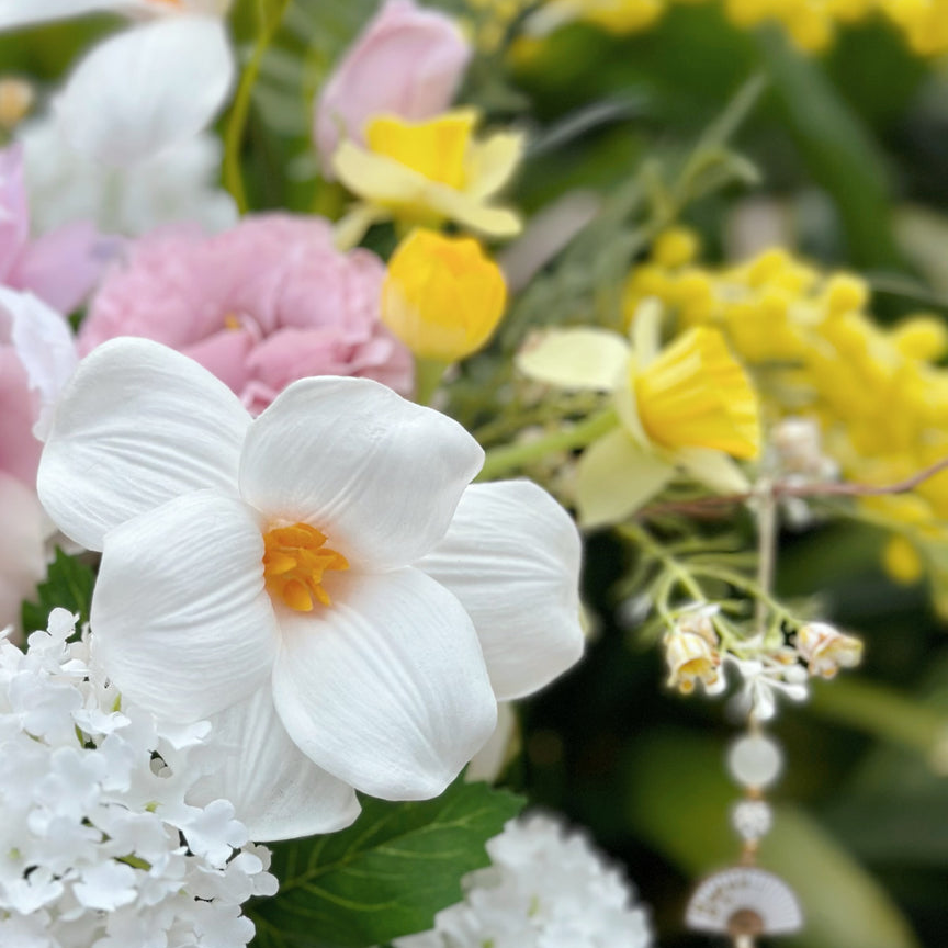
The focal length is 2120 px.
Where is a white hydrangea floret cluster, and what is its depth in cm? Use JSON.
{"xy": [46, 853], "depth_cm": 38.4}
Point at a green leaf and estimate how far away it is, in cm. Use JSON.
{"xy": [386, 868], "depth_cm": 45.8}
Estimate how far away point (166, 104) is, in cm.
49.5
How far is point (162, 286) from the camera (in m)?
0.476
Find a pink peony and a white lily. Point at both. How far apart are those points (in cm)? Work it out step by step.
Pink peony: pixel (254, 306), depth ~ 48.4 cm
White lily: pixel (308, 576), depth ~ 42.7 cm
Difference in the image plane ~ 6.0 cm
Depth difference = 48.4 - 42.7 = 5.7 cm
Distance = sqrt(difference in the image plane**2 + depth difference**2) = sqrt(6.0**2 + 5.7**2) = 8.3 cm
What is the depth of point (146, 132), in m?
0.497
